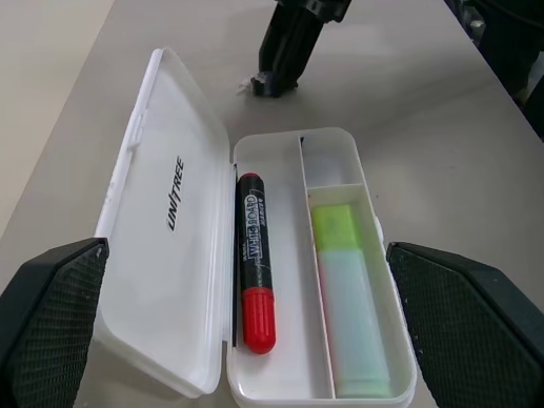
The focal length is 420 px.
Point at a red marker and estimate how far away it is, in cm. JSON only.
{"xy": [254, 263], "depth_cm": 22.5}
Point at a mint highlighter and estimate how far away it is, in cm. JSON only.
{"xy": [345, 288], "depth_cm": 22.2}
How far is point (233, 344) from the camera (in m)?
0.204
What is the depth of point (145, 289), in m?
0.163
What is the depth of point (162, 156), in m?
0.209
